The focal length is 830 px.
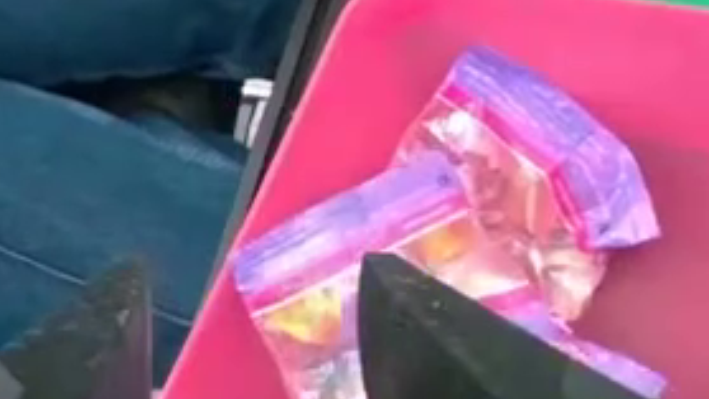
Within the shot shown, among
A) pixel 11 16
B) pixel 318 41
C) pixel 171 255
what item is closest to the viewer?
pixel 318 41

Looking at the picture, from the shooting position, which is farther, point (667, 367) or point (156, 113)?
point (156, 113)

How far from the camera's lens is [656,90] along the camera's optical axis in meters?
0.212

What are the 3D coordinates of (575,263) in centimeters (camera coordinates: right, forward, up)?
(5.4, 22.5, -1.6)

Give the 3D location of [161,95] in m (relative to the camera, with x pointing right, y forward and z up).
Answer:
(-0.141, 0.585, 0.076)

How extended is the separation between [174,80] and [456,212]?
408 millimetres

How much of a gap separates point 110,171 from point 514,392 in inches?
17.58

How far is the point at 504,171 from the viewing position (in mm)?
227

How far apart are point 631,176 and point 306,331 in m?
0.089

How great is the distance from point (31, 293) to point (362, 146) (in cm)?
32.1

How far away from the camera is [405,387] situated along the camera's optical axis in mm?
96

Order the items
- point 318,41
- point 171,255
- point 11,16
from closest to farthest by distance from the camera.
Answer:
point 318,41
point 171,255
point 11,16

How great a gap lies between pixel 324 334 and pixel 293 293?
1.3 cm

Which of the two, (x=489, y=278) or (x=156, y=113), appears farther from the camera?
(x=156, y=113)

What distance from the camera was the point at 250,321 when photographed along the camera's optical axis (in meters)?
0.213

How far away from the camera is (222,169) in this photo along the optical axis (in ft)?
1.606

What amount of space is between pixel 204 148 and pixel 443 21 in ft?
1.020

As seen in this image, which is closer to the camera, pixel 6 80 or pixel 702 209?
pixel 702 209

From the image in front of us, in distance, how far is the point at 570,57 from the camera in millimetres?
211

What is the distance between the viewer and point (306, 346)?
0.209 meters

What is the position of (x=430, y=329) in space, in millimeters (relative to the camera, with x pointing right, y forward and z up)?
(7, 86, -13)

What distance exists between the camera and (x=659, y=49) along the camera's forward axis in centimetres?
19.4

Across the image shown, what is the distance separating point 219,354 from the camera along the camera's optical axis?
0.205 metres
